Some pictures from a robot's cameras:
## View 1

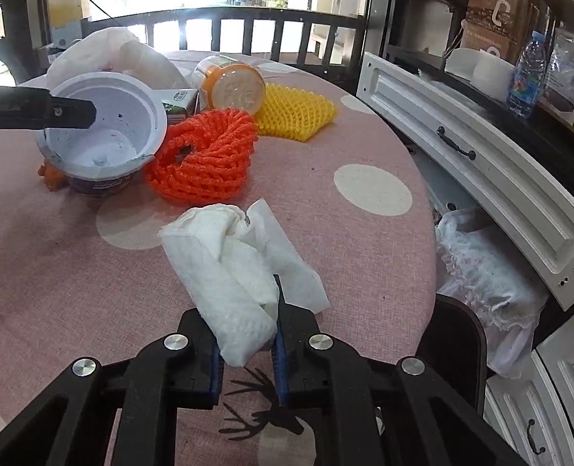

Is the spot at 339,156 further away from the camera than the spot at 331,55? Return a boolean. False
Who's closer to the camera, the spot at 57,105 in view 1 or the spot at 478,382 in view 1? Between the spot at 478,382 in view 1 and the spot at 57,105 in view 1, the nearer to the camera turns out to be the spot at 57,105 in view 1.
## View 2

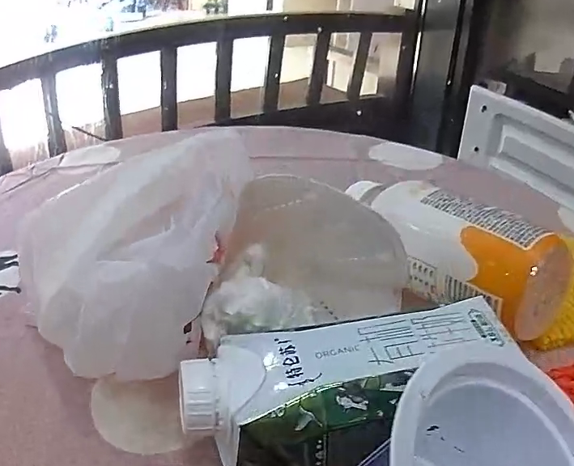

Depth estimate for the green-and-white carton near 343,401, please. In this image, the depth of the green-and-white carton near 343,401 is roughly 16.1 cm.
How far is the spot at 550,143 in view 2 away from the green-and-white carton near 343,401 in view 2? Measured point to point, the spot at 550,143 in view 2 and the green-and-white carton near 343,401 in view 2 are 67.4 cm apart.
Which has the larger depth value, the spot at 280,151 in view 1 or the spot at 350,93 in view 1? Between the spot at 280,151 in view 1 and the spot at 350,93 in view 1, the greater distance from the camera belongs to the spot at 350,93 in view 1.
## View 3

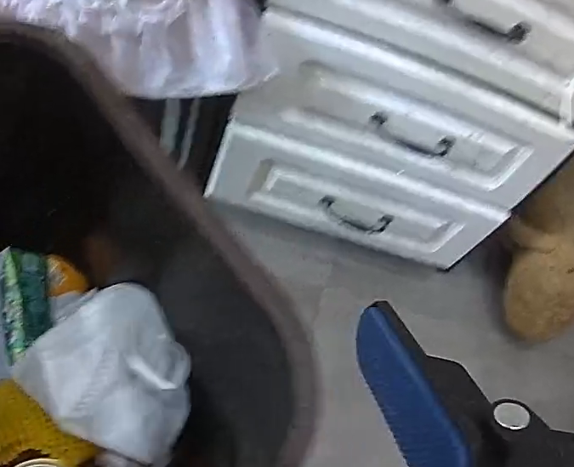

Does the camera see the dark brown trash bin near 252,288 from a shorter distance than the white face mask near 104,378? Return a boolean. True
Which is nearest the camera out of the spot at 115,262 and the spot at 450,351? The nearer to the camera, of the spot at 115,262 and the spot at 450,351, is the spot at 115,262.
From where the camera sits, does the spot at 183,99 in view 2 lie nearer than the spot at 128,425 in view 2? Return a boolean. False
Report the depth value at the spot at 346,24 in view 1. The distance from the camera to the spot at 346,24 in view 1 comes out to 118.3 cm.
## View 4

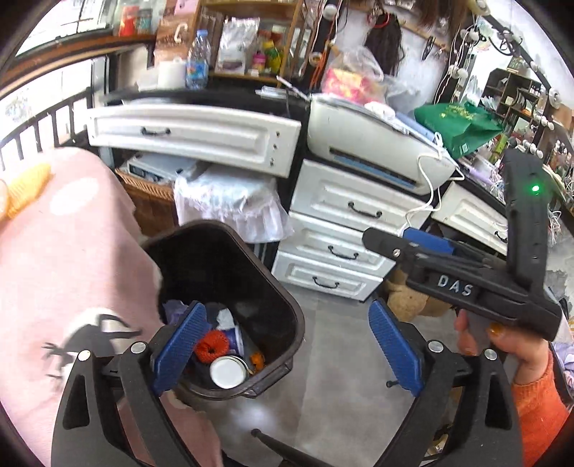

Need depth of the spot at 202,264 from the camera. Seen from the camera, the spot at 202,264 lies at a depth of 46.1 cm.
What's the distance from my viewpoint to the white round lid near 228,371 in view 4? The camera is separated from the white round lid near 228,371 in view 4 by 33.4 cm.
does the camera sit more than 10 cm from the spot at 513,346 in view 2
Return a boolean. True
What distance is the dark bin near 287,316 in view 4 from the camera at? The z-distance from the camera to the dark bin near 287,316 in view 4 is 34.1 cm.
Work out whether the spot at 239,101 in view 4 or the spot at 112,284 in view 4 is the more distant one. Of the spot at 239,101 in view 4 and the spot at 112,284 in view 4, the one sitting further away is the spot at 239,101 in view 4.
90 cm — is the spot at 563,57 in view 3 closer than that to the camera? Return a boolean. True
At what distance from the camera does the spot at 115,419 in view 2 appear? The z-distance from the camera to the spot at 115,419 in view 2 is 21.0 cm.
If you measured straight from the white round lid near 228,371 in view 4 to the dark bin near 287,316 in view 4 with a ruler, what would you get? distance from the white round lid near 228,371 in view 4 to the dark bin near 287,316 in view 4 is roughly 15.3 cm
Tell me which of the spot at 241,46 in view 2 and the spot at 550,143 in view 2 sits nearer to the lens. For the spot at 241,46 in view 2 versus the spot at 550,143 in view 2, closer to the camera is the spot at 550,143 in view 2.
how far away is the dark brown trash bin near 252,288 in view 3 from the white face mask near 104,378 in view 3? A straight line from the white face mask near 104,378 in view 3 to the dark brown trash bin near 252,288 in view 3 would be 11.4 cm long.
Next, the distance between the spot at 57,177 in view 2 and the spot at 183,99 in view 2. distance from the spot at 57,177 in view 2 to the spot at 183,99 in view 2 is roughly 80.6 cm
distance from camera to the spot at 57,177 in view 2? The distance from the camera to the spot at 57,177 in view 2 comes out to 46.2 cm.
